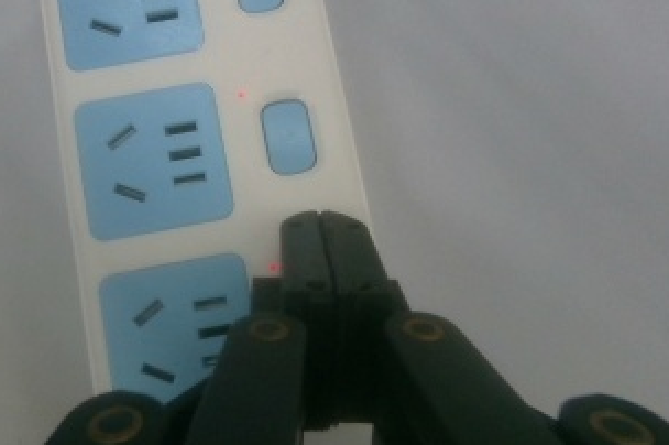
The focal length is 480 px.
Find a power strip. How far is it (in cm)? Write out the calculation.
Pixel: (203, 128)
Edge pixels: (67, 183), (353, 144)
Apparent span = √((353 − 67)² + (183 − 144)²) = 289 px
Physical span ≈ 6.9 cm
Depth = focal length × physical span ÷ apparent span = 480 × 6.9 ÷ 289 = 11.5 cm
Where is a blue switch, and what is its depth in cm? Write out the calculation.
Pixel: (284, 115)
Edge pixels: (282, 103), (296, 172)
Apparent span = √((296 − 282)² + (172 − 103)²) = 70 px
Physical span ≈ 1.7 cm
Depth = focal length × physical span ÷ apparent span = 480 × 1.7 ÷ 70 = 11.7 cm
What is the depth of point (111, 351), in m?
0.108
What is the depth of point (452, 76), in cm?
14.7
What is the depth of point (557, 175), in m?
0.144
